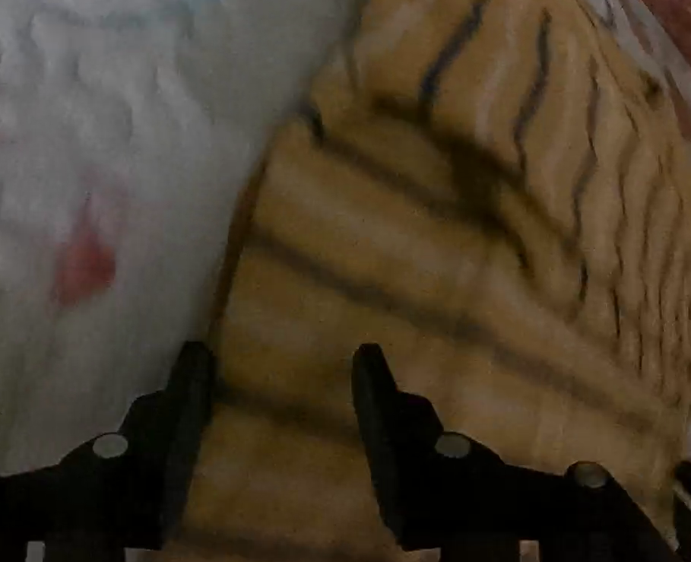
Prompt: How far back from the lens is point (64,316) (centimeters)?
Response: 10.3 centimeters

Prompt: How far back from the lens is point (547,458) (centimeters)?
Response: 17.9 centimeters

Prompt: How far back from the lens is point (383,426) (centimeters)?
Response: 9.2 centimeters

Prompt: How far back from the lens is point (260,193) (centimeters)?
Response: 13.3 centimeters

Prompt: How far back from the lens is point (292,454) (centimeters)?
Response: 12.3 centimeters

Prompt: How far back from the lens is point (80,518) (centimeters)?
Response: 6.0 centimeters

